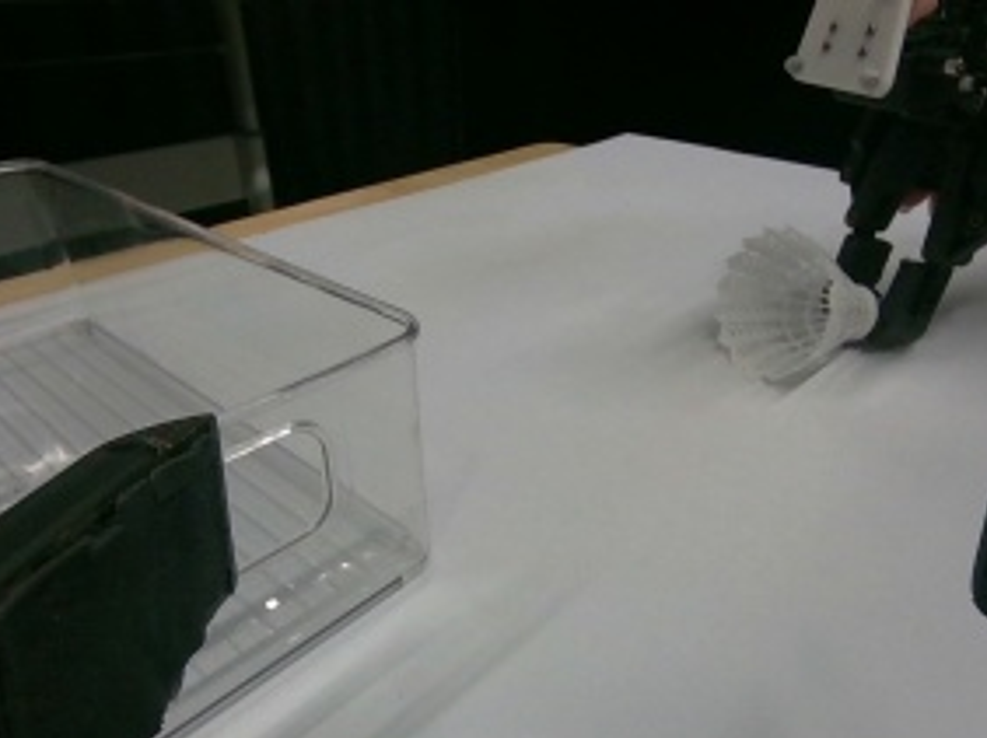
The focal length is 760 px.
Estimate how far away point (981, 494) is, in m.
0.261
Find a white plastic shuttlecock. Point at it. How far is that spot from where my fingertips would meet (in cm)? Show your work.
Where the fingertips would meet: at (597, 470), depth ≈ 11.4 cm
White plastic shuttlecock: at (796, 309), depth ≈ 33.6 cm
Ahead = object depth − fingertip depth = 33.6 − 11.4 = 22.2 cm
Right of the fingertips ≈ 10.7 cm
Down from the fingertips ≈ -5.7 cm
Distance = √(ahead² + right² + down²) = √(22.2² + 10.7² + (-5.7)²) = 25.3 cm
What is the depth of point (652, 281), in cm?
42.2
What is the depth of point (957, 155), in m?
0.303
